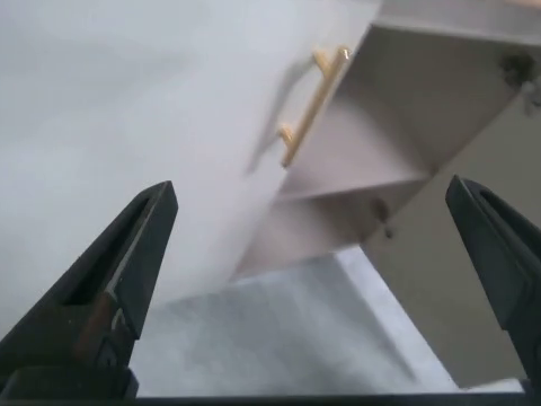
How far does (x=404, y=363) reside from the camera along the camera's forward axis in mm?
903

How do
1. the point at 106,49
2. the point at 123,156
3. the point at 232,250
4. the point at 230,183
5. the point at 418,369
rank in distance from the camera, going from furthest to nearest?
the point at 418,369 → the point at 232,250 → the point at 230,183 → the point at 123,156 → the point at 106,49

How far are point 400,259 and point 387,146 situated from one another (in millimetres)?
266

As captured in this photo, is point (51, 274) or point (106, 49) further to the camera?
point (51, 274)

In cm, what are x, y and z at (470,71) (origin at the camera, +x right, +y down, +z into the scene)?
(33.7, -22.1, 60.5)

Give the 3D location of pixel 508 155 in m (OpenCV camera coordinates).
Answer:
(0.384, -0.077, 0.573)

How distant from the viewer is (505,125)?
0.567 m

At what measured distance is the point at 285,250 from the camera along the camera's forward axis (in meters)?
0.810

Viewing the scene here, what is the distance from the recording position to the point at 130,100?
0.812 feet

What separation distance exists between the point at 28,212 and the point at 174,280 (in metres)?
0.314

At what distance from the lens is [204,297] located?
2.714 ft

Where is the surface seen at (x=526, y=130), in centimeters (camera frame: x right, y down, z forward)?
(39.2, -11.1, 54.3)

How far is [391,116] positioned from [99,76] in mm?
662

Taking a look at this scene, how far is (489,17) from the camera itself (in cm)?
33.5

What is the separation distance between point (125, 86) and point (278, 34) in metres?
0.105

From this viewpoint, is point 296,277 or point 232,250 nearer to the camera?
point 232,250

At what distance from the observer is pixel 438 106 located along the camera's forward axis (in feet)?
2.188

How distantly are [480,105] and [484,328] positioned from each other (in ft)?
1.396

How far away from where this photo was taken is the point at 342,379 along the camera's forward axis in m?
0.828

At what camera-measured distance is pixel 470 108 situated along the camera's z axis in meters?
0.614

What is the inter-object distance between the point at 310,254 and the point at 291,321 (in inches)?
6.86

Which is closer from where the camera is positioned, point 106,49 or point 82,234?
point 106,49

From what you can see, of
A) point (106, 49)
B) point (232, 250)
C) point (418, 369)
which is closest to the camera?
point (106, 49)
